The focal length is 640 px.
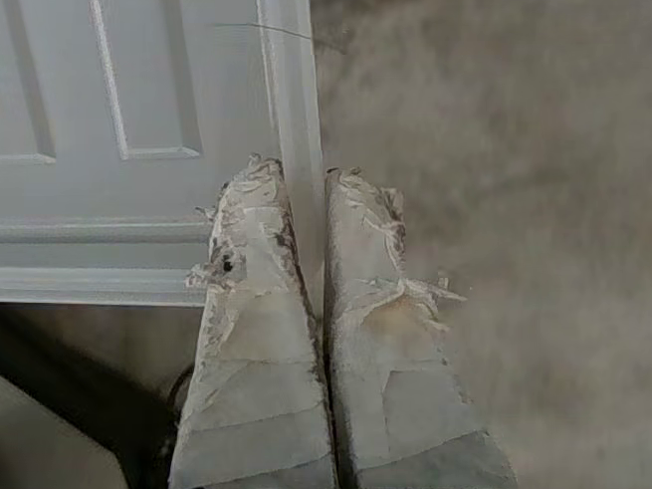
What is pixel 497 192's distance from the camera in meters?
0.635

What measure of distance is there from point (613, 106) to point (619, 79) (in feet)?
0.081

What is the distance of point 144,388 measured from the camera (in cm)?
64.1

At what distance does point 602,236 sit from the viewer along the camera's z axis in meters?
0.651

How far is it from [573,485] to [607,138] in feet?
1.163

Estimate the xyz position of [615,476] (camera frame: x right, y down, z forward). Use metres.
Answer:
(0.294, 0.238, 0.702)

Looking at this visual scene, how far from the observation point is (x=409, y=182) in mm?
627

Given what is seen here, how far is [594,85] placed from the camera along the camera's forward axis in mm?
622

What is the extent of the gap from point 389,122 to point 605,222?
0.752 ft

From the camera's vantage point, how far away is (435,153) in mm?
623

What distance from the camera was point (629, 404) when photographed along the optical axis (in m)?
0.687

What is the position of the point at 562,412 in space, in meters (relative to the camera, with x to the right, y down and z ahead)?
(0.236, 0.170, 0.685)

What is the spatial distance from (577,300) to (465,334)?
0.371 ft

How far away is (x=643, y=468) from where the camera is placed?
702mm

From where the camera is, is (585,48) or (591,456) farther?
(591,456)

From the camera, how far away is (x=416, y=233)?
64.0 centimetres

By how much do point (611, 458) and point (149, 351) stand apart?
1.589 feet

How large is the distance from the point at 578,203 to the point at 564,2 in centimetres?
18.7

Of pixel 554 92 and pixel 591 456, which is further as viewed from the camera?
pixel 591 456

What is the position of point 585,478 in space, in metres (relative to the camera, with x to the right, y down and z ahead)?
(0.264, 0.240, 0.700)
